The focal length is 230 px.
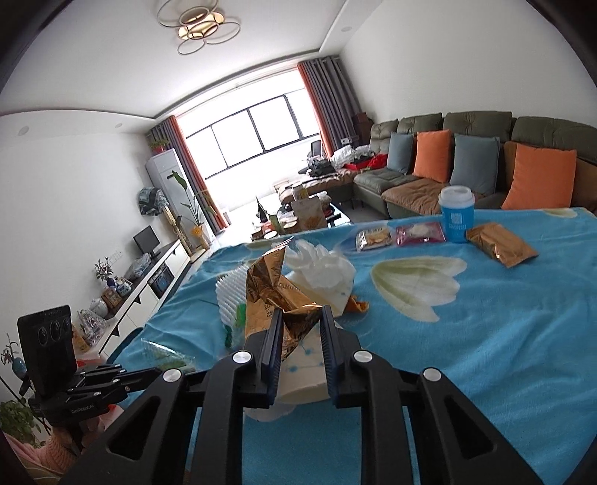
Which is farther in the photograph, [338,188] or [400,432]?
[338,188]

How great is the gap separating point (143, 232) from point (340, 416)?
303.1 centimetres

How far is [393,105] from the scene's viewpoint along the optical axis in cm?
213.5

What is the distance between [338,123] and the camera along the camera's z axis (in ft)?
10.22

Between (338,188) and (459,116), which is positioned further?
(338,188)

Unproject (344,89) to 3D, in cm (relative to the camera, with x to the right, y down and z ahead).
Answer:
(70.3, -269.8, 288.9)

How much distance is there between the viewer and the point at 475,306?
180mm

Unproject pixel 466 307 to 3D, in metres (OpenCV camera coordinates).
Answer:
(0.170, 0.050, 0.185)

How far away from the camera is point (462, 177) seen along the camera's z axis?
3.597 ft

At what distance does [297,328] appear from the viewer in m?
0.12

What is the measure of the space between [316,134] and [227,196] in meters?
2.36

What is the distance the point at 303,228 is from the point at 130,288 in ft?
5.75

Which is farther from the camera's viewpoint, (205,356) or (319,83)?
(319,83)

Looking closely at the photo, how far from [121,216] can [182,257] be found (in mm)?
1003

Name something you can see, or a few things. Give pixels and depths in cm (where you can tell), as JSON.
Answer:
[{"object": "blue cup", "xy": [457, 214], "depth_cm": 25.7}, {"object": "crumpled gold foil wrapper", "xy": [278, 294], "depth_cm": 13.0}, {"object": "flat gold pouch", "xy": [500, 244]}]

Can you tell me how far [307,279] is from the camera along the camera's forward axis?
23.2cm

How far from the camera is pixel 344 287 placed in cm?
23.6

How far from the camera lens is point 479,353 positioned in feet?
0.45
